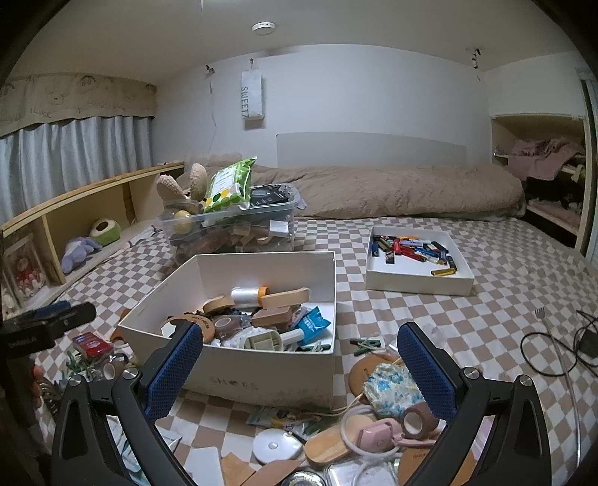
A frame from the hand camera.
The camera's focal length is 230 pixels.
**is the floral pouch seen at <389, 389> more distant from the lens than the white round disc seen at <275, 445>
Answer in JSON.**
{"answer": true}

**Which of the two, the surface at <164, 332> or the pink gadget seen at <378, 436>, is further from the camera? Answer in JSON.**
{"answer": "surface at <164, 332>"}

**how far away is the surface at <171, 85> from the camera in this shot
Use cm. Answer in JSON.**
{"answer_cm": 102.5}

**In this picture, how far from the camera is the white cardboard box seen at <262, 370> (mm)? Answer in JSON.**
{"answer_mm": 224}

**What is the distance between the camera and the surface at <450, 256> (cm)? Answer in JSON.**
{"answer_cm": 59.1}

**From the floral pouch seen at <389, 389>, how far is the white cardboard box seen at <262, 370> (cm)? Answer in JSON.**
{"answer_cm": 15.9}

